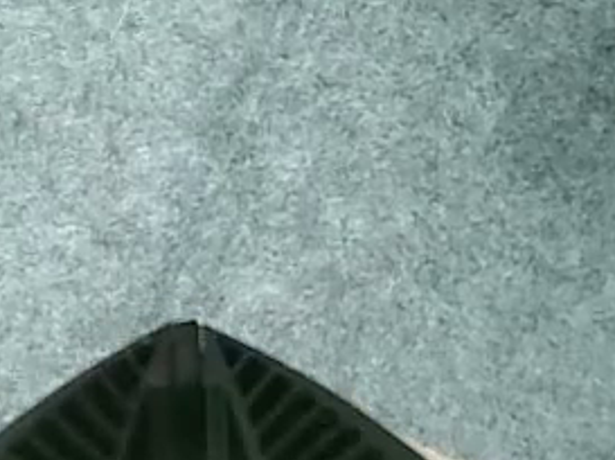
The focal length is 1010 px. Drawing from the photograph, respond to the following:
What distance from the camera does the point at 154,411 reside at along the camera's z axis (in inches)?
4.74

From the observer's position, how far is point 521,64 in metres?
0.22

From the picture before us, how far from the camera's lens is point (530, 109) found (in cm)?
22.4

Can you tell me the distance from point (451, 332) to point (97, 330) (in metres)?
0.08

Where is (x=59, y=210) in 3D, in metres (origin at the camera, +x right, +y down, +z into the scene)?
(-0.059, -0.005, 0.238)

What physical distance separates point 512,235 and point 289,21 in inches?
2.71

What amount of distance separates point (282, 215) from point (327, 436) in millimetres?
123

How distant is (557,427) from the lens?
235mm

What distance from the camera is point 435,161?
0.23 metres

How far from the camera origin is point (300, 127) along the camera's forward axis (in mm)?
229

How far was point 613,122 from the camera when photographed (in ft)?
0.73

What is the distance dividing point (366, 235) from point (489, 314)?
33mm

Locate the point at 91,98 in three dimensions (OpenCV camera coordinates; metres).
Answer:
(-0.050, -0.031, 0.232)

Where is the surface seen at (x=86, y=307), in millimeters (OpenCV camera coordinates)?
(-53, 19, 242)

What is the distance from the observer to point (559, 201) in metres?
0.23

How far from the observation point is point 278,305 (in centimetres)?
23.6

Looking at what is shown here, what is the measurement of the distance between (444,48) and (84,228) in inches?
3.67

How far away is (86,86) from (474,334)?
105 mm
